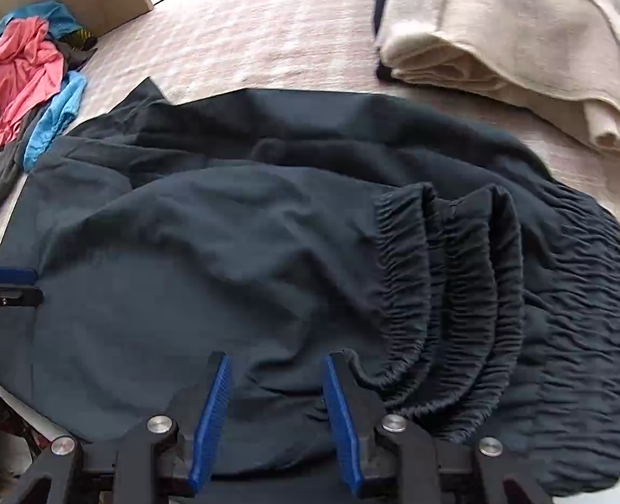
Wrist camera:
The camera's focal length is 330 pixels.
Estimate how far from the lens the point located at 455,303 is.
139 millimetres.
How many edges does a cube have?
Twelve edges
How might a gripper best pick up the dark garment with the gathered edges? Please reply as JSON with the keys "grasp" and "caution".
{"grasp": "pinch a raised fold of the gathered edge between the fingers", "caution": "lift slowly, since the fabric is limp and the elastic can stretch"}
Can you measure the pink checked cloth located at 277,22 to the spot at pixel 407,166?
262 millimetres.
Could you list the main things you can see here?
Dark gathered garment, folded beige cloth, colourful clothes pile, checked bedding, gripper fingers
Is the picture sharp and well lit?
It is lit well enough to show the folds, but the image looks somewhat soft and lacks fine detail.
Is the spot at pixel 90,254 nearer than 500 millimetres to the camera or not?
Yes.
